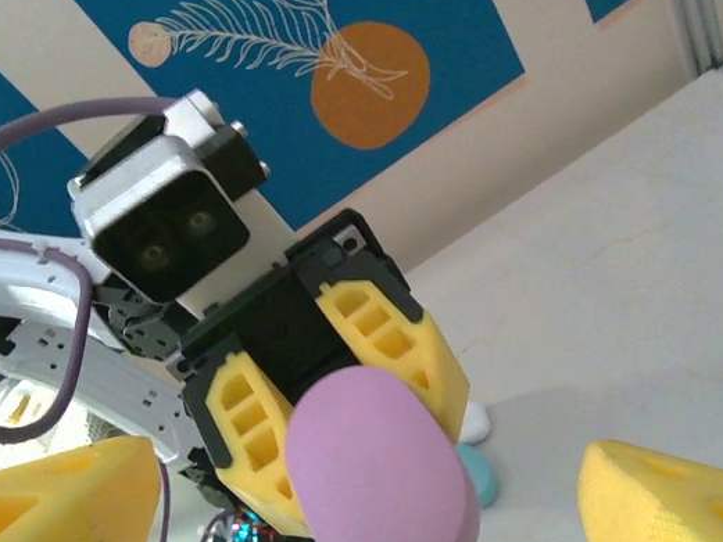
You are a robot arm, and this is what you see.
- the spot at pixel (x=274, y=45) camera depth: 0.669 meters
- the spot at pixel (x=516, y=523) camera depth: 0.458 meters
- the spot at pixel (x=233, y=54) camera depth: 0.665 meters
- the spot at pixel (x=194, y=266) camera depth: 0.182 meters
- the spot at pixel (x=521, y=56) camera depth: 0.733 meters
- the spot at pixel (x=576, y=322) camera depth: 0.569 meters
